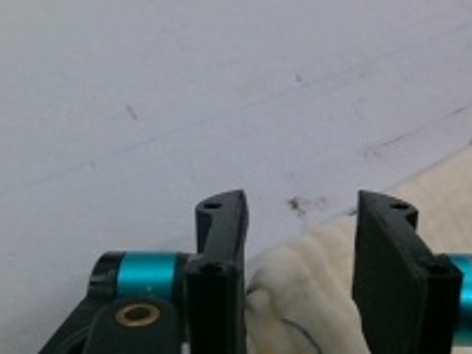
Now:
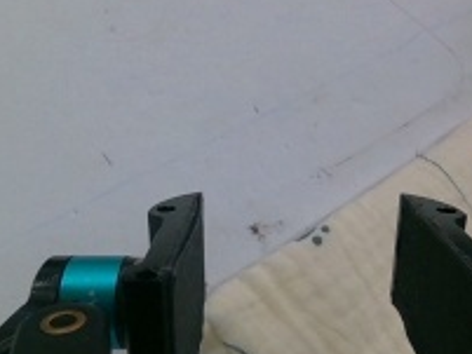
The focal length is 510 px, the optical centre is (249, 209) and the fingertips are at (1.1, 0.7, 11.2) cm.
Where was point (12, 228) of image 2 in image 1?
[18, 176]
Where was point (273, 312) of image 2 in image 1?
[326, 292]
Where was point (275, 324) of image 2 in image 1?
[331, 306]
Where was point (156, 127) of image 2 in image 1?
[188, 85]
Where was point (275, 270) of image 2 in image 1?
[323, 247]
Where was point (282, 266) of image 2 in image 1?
[335, 240]
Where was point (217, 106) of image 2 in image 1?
[255, 70]
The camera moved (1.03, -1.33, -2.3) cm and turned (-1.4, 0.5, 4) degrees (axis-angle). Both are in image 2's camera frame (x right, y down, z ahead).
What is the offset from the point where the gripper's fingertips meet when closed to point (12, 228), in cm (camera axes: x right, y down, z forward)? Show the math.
Same point in image 1: (18, 176)
Lens distortion: small
Without the rotation = (18, 176) rotated by (1.4, -0.5, -4) degrees = (10, 180)
Parallax in y = 180 - 228 = -48 px
Pixels from centre = 180 - 209 = -29 px
Depth = (focal length * move down - pixels from centre * move ahead) / parallax = (510 * (-1.33) - (-29) * (-2.3)) / (-48) = (-678.3 - 66.7) / (-48) = -745 / (-48) = 15.5 cm
Right of the camera = (x - centre x) * depth / focal length = (12 - 249) * 15.5 / 510 = -7.2 cm
Down from the camera = (y - centre y) * depth / focal length = (228 - 209) * 15.5 / 510 = 0.6 cm
From the fingertips = (right, down, depth) - fingertips = (-7.2, 0.6, 15.5) - (1.1, 0.7, 11.2) = (-8.3, -0.1, 4.3) cm
Would the fingertips close on that exact spot? no
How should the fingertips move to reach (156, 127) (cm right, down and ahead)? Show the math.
Same point in image 1: (188, 85)
Lens distortion: small
Without the rotation = (188, 85) rotated by (1.4, -0.5, -4) degrees = (174, 76)
Parallax in y = 76 - 127 = -51 px
Pixels from centre = 76 - 209 = -133 px
Depth = (focal length * move down - pixels from centre * move ahead) / parallax = (510 * (-1.33) - (-133) * (-2.3)) / (-51) = (-678.3 - 305.9) / (-51) = -984.2 / (-51) = 19.3 cm
Right of the camera = (x - centre x) * depth / focal length = (156 - 249) * 19.3 / 510 = -3.5 cm
Down from the camera = (y - centre y) * depth / focal length = (127 - 209) * 19.3 / 510 = -3.1 cm
From the fingertips = (right, down, depth) - fingertips = (-3.5, -3.1, 19.3) - (1.1, 0.7, 11.2) = (-4.6, -3.8, 8.1) cm
Would the fingertips close on that exact spot? no
